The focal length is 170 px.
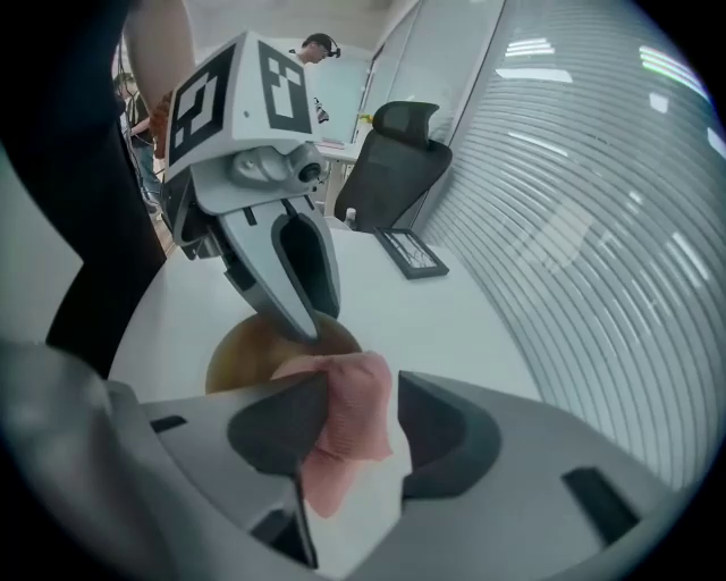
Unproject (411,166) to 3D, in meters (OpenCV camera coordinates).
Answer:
(0.170, -0.431, 0.520)

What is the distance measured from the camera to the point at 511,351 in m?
0.24

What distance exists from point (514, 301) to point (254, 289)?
42.9 centimetres

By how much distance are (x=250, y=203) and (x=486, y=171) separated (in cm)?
53.6

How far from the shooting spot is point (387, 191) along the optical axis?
60.1cm

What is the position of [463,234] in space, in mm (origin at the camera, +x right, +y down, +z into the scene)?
(292, -156, 446)

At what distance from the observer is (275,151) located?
0.08 meters

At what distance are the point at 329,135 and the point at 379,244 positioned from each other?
3.40m

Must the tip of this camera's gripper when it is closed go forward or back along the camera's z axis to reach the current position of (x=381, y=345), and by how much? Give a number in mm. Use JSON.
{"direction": "forward", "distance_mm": 94}

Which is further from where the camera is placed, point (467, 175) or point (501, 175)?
point (467, 175)

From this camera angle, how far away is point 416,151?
500 millimetres

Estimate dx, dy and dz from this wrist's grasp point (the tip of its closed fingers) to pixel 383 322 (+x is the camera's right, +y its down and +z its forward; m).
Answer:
(0.035, -0.007, 0.117)

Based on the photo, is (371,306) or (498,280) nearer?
(371,306)

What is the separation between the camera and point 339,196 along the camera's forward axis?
83.5 centimetres

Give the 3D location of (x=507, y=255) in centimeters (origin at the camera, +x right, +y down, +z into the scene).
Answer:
(32.1, -7.1, 31.1)

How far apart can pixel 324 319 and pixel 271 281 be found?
5.3 centimetres

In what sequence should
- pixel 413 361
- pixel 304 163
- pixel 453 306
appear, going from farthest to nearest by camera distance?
1. pixel 453 306
2. pixel 413 361
3. pixel 304 163

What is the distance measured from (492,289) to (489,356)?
191mm

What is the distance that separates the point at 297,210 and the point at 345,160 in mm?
961

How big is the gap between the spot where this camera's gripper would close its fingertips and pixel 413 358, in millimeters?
119

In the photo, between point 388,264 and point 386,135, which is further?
point 386,135

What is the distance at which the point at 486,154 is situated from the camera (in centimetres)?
33.0

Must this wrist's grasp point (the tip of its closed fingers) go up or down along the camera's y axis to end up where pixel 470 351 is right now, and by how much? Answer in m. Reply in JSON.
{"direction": "down", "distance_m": 0.041}

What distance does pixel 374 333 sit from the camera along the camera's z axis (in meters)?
0.21

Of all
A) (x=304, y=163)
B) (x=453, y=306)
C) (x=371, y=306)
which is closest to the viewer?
(x=304, y=163)

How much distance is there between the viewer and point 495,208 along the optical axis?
0.34 metres

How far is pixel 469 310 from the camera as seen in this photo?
0.927 ft
